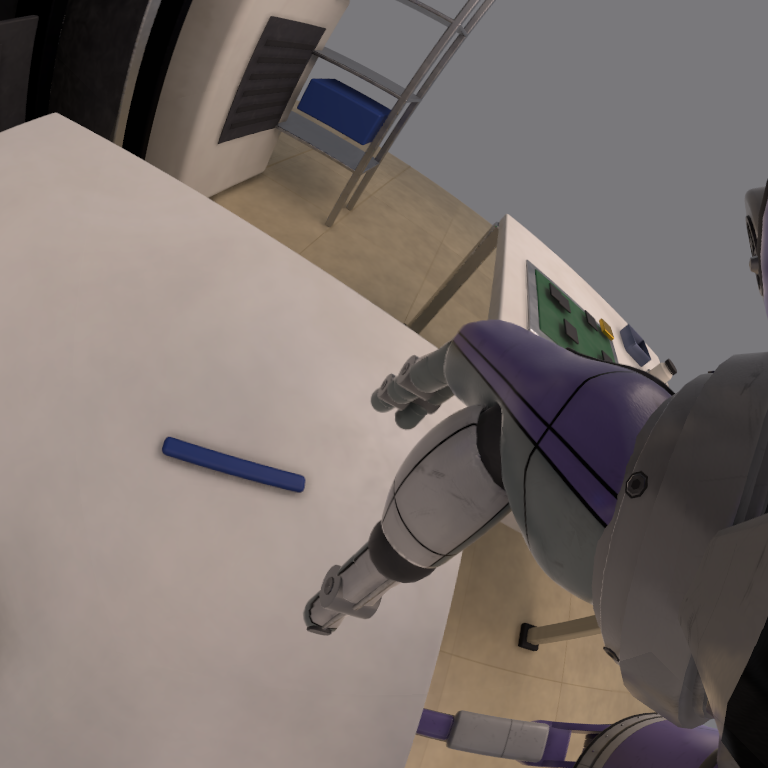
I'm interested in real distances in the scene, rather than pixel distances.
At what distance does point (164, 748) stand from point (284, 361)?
1.339 ft

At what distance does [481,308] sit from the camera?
94.32 inches

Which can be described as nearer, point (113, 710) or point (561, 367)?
point (561, 367)

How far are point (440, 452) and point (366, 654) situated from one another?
31.4cm

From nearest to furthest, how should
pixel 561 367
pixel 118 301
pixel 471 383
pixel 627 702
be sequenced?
pixel 561 367, pixel 471 383, pixel 118 301, pixel 627 702

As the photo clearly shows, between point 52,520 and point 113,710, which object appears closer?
point 113,710

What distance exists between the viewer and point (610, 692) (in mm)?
1222

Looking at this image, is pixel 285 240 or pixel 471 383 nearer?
pixel 471 383

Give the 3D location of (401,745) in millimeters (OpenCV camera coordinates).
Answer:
(16, 334, 257)

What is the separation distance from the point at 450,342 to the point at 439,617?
1.101 feet

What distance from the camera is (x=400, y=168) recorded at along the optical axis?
3226 mm

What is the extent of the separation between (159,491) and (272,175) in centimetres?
229.0

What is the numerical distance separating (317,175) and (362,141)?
853mm

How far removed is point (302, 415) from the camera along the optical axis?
418 millimetres

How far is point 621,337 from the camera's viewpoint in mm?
1257

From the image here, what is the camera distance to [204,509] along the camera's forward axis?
30.9cm

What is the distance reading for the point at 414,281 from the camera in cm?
215.9

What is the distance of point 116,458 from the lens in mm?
288

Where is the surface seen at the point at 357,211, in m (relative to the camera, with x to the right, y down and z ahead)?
(-0.166, -1.079, 2.313)

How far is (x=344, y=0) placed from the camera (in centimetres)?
122.3

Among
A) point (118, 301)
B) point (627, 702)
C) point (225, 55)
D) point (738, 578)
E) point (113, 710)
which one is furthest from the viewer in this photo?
point (627, 702)

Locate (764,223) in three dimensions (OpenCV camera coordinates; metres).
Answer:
(0.119, -0.050, 0.075)

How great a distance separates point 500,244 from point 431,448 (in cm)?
119.4
